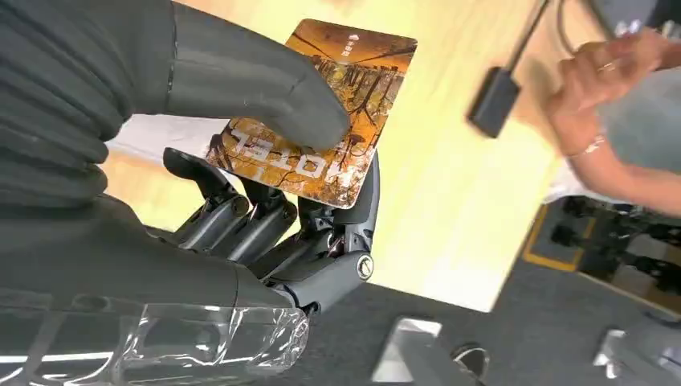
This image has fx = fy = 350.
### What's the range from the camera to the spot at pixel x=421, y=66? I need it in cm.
35.4 cm.

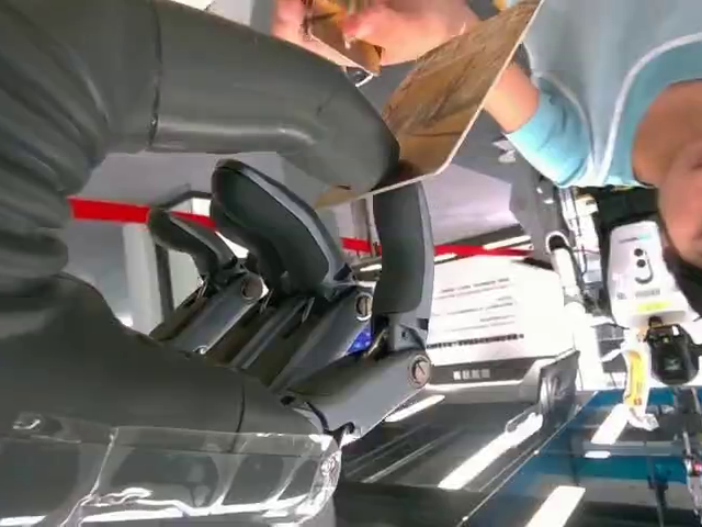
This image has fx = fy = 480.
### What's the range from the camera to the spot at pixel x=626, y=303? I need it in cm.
162.1 cm.

